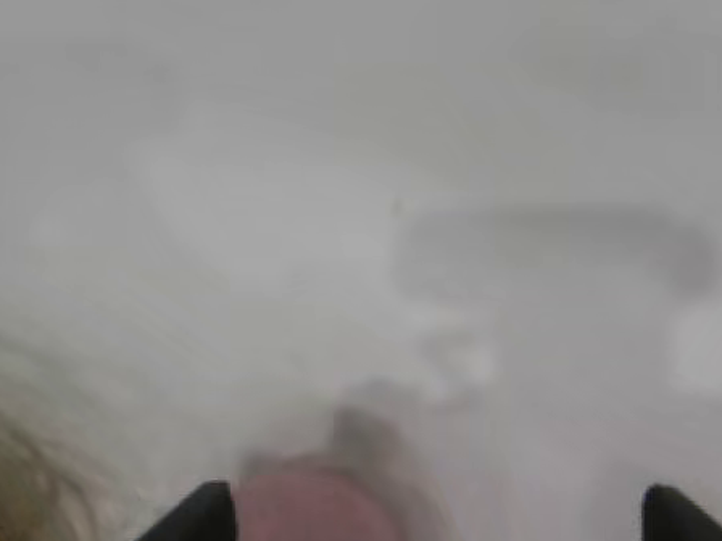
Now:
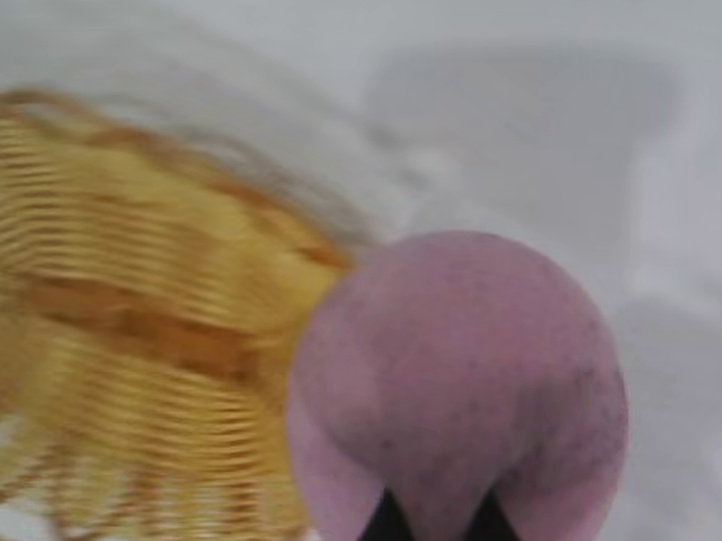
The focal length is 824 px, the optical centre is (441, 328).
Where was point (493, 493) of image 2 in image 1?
moved
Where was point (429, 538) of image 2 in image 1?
on the gripper
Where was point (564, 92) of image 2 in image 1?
[204, 324]
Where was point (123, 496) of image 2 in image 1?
out of view
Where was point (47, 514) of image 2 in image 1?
out of view
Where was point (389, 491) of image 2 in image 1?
moved
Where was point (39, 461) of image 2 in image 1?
out of view
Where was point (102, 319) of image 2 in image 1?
out of view
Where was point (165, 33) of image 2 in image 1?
out of view
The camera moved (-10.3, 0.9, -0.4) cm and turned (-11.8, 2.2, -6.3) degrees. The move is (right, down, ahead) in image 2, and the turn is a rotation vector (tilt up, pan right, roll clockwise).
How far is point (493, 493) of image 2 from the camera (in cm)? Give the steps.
In image 1: it moved, so can't triangulate
Depth: about 11.1 cm
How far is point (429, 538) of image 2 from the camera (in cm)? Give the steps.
In image 1: it moves with the camera, so can't triangulate
Depth: about 10.2 cm
